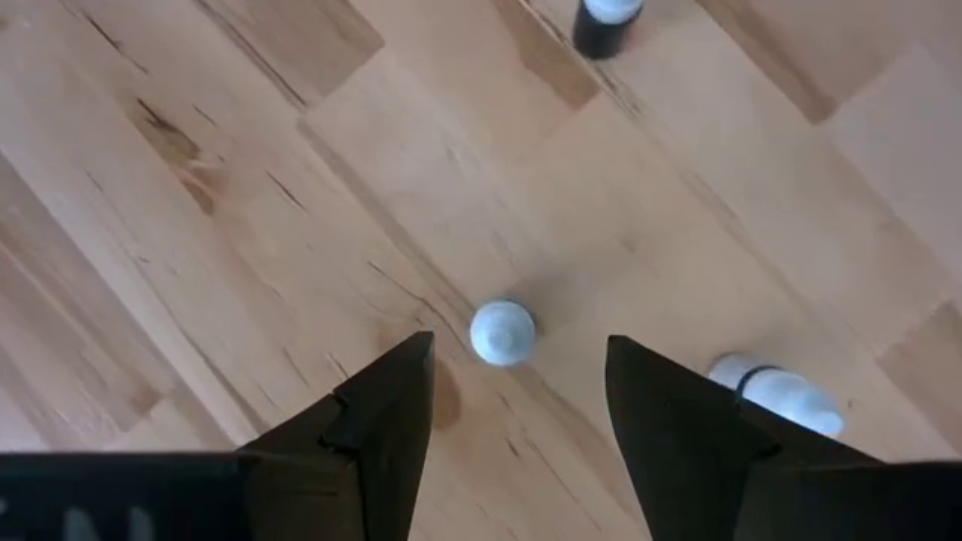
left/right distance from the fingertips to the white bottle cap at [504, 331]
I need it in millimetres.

5 millimeters to the left

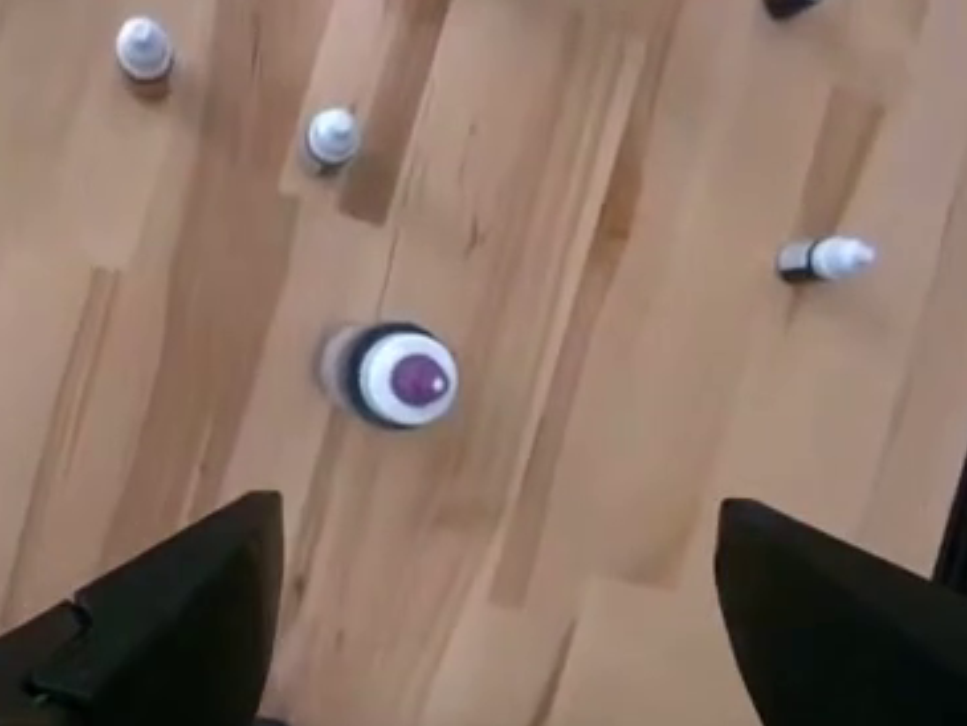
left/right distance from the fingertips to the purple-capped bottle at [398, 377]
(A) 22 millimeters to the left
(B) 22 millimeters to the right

(A)

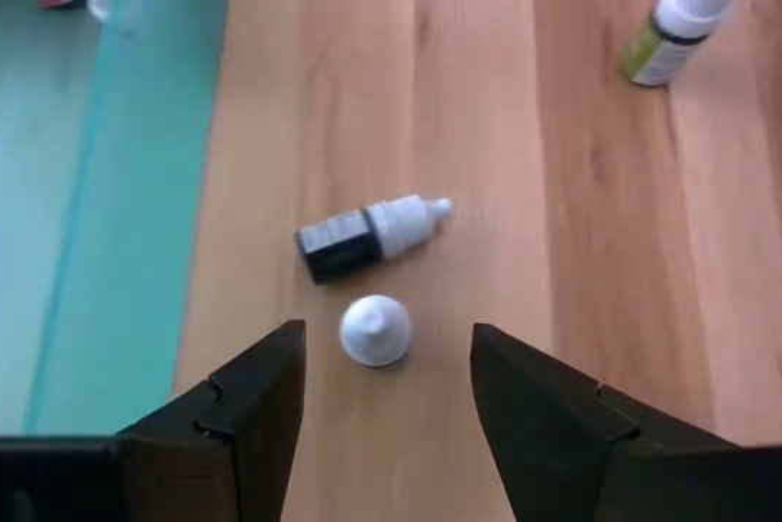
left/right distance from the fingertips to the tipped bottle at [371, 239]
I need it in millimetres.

5 millimeters to the left

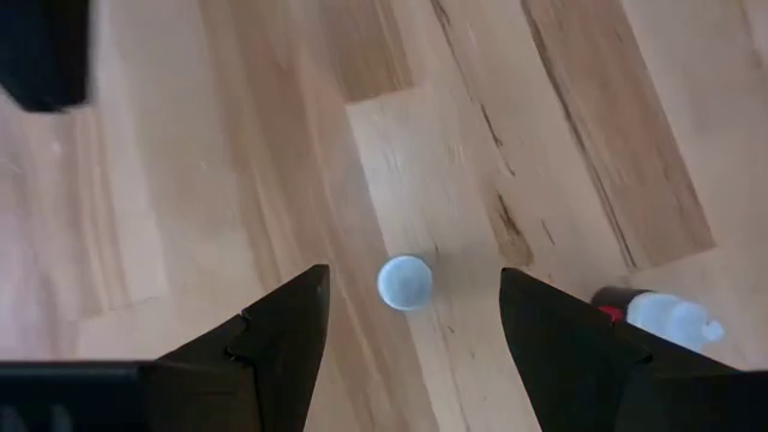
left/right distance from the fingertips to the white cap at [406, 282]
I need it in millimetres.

4 millimeters to the left

